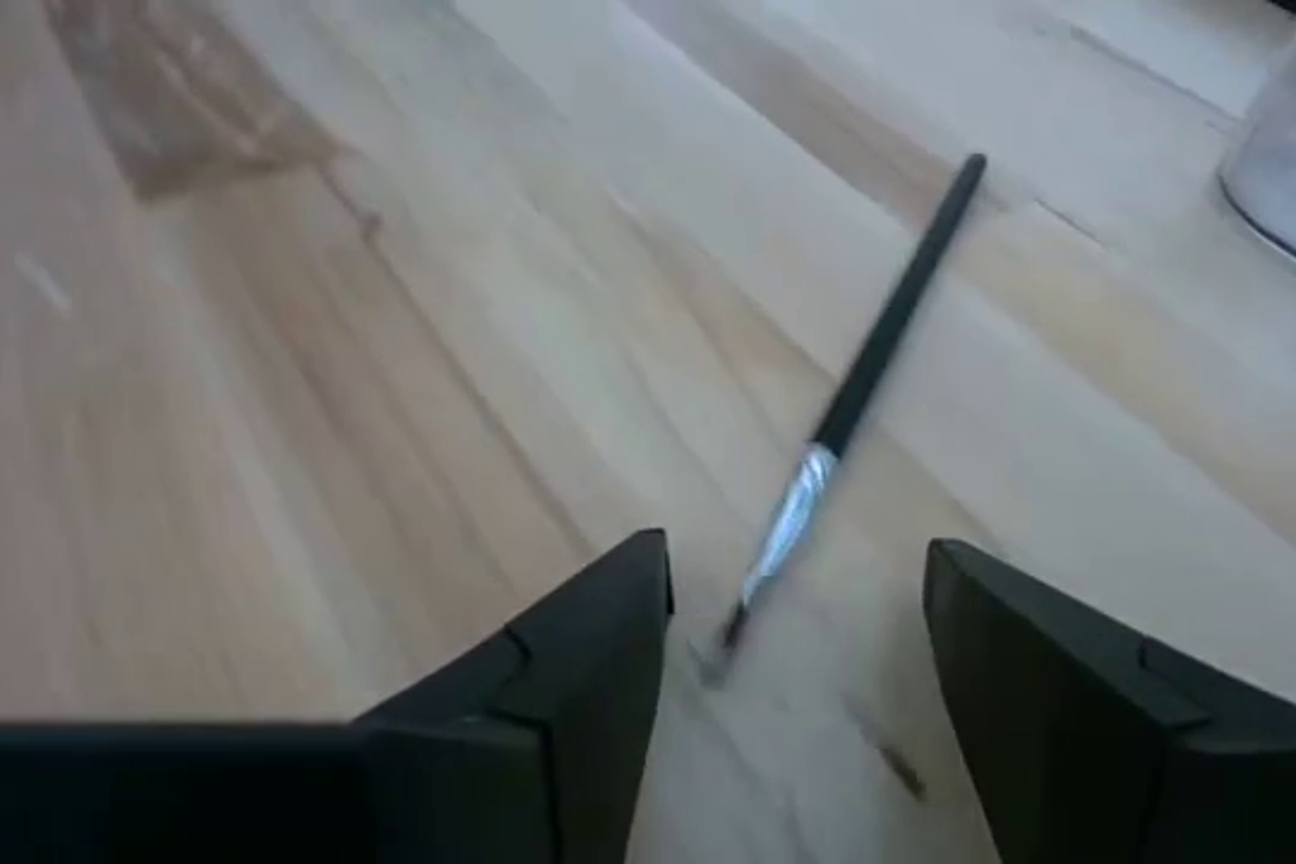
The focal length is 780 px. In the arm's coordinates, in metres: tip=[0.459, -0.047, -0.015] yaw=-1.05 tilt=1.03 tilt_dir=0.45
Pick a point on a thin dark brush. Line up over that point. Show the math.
Thin dark brush: at (865, 394)
Going straight down, the gripper lands at: (790, 591)
Offset right in the picture ≈ 0.015 m
Offset up in the picture ≈ 0.038 m
Picture right, in the arm's axes = (cos(yaw), sin(yaw)) = (cos(-1.05), sin(-1.05)) = (0.498, -0.867)
Picture up, in the arm's axes = (-sin(yaw), cos(yaw)) = (0.867, 0.498)
Move = offset right × picture right + offset up × picture up = 0.015 × (0.498, -0.867) + 0.038 × (0.867, 0.498) = (0.040, 0.006) m
Target = tip + move = (0.459, -0.047) + (0.040, 0.006) = (0.499, -0.041) m
Distance to move = √(0.040² + 0.006²) = 0.040 m
Lined up before moving (within 0.02 m)? 0.040 ≥ 0.02, so no
